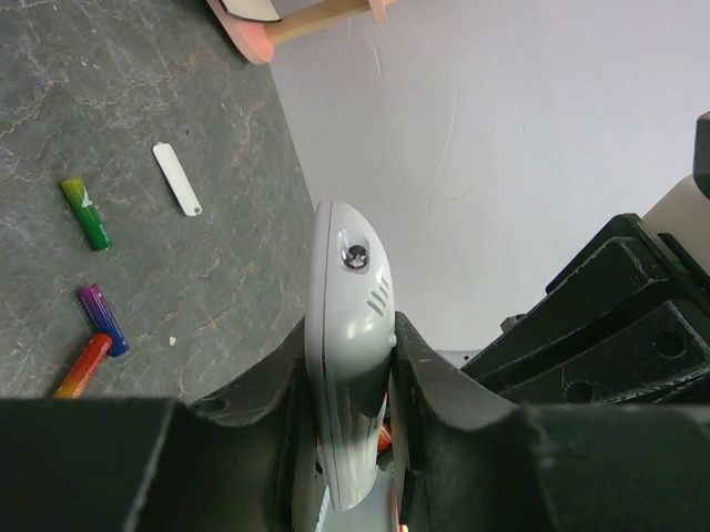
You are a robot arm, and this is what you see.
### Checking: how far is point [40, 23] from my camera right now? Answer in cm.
It's roughly 25.6 cm from the lens.

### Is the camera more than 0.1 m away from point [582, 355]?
yes

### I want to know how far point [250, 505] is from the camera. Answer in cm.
Roughly 6.2 cm from the viewpoint.

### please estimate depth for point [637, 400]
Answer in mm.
138 mm, roughly.

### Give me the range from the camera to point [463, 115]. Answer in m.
Point [463, 115] sits about 0.710 m away.

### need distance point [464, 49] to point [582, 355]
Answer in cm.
It comes to 65.0 cm.

